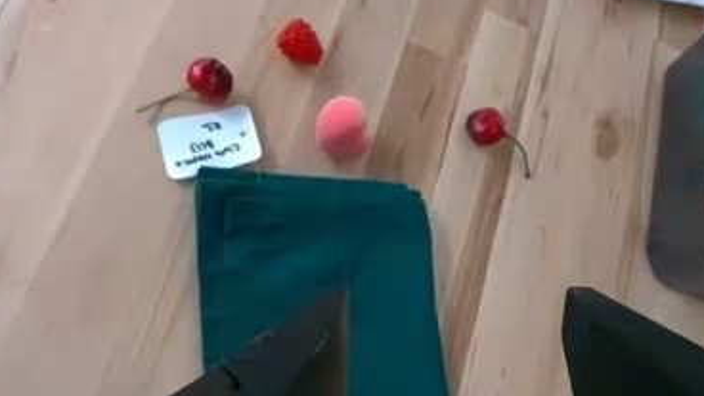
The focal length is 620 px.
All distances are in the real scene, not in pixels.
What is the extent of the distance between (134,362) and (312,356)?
0.256m

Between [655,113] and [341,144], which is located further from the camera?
[655,113]

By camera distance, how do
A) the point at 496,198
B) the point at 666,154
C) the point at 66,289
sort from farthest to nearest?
the point at 666,154 > the point at 496,198 > the point at 66,289

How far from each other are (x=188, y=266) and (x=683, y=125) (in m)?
0.323

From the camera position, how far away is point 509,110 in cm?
40.1

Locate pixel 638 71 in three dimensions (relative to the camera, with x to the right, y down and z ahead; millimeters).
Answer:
(210, -93, 438)

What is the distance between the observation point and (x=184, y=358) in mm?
311

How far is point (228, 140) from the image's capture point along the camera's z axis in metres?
0.346

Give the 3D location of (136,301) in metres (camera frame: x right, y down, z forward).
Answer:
(-0.105, 0.051, 0.315)

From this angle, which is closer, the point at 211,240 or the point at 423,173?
the point at 211,240

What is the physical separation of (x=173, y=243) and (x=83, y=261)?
0.042 metres

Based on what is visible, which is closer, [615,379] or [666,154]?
[615,379]

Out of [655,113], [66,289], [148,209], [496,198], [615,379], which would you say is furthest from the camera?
[655,113]

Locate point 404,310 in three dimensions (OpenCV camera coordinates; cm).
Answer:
(2.9, 6.1, 33.5)

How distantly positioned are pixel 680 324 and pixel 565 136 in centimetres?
14.4

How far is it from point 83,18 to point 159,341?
180 millimetres

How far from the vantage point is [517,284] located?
1.197ft

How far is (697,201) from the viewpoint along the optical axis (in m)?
0.351

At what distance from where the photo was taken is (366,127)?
34.7 centimetres

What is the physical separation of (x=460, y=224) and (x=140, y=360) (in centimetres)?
18.8

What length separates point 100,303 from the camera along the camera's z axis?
311 millimetres

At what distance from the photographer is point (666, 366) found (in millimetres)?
71

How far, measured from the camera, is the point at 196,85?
0.340 metres
